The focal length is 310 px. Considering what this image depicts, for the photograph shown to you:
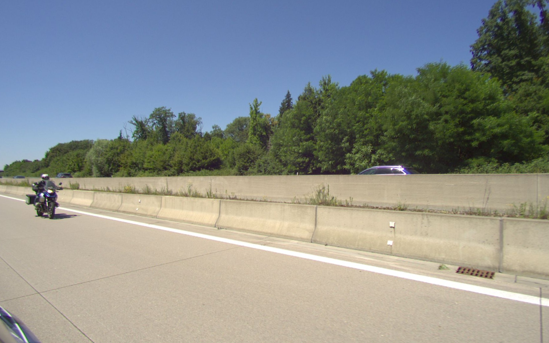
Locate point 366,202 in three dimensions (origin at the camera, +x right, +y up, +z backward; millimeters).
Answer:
(2625, -867, -8885)

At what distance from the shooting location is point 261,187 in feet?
37.9

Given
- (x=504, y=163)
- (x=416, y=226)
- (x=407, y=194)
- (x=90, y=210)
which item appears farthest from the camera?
(x=504, y=163)

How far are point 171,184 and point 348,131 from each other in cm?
2090

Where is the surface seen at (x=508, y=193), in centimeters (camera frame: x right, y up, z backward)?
(508, -47, -690)

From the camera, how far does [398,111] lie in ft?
90.5

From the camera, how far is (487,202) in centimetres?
713

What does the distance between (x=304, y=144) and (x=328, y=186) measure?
2495 centimetres

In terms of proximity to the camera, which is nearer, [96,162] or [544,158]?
[544,158]

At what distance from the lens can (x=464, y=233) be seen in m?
5.42

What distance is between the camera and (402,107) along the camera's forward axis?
2886 centimetres

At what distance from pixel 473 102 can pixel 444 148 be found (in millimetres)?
4479

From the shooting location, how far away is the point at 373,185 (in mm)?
8813

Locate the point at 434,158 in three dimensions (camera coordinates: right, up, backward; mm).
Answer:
(14175, 1151, -27941)

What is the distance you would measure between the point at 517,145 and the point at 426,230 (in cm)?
2736

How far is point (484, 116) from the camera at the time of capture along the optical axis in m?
27.6

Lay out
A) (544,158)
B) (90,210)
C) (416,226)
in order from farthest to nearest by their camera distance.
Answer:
(544,158) > (90,210) > (416,226)

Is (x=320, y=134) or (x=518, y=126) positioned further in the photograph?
(x=320, y=134)

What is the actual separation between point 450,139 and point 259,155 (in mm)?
23980

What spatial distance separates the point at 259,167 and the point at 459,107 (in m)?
23.3

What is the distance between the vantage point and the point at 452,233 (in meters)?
5.56

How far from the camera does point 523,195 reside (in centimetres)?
673

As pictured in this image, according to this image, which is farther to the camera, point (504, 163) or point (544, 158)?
point (504, 163)
